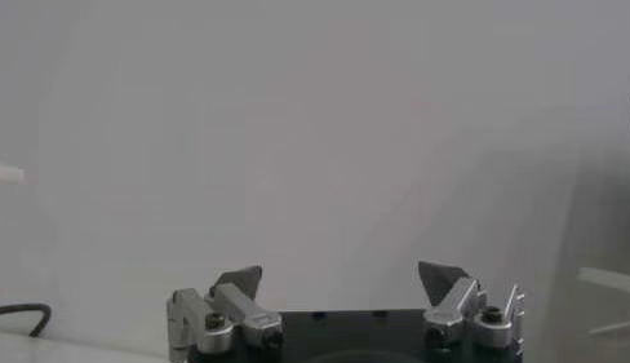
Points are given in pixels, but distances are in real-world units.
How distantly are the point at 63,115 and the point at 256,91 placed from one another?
0.219 metres

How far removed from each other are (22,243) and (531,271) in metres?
0.642

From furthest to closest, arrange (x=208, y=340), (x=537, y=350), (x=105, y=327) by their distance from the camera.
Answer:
(x=537, y=350), (x=105, y=327), (x=208, y=340)

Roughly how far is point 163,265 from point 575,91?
2.050 ft

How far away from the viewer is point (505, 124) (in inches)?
23.50

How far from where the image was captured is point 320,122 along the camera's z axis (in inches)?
21.44

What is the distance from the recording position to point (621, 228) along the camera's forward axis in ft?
2.063

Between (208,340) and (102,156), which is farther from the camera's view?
(102,156)

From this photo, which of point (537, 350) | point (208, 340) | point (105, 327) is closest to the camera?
point (208, 340)

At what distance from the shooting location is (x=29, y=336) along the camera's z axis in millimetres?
455

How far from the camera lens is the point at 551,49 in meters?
0.615

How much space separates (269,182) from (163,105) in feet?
0.507

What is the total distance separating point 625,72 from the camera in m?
0.640

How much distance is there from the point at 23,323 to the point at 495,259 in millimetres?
575

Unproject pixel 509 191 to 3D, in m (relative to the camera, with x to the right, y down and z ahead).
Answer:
(0.277, 0.015, 0.595)

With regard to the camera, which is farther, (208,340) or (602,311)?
(602,311)

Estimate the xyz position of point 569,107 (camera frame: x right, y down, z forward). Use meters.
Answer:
(0.382, -0.110, 0.619)

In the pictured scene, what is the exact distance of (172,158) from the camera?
0.508 meters

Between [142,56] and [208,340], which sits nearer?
[208,340]

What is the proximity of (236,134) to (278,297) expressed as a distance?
20.4 centimetres

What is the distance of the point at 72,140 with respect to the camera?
0.489 meters

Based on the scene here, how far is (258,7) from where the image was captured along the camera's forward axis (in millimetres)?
534

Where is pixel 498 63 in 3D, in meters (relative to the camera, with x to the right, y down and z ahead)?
(0.264, -0.168, 0.597)
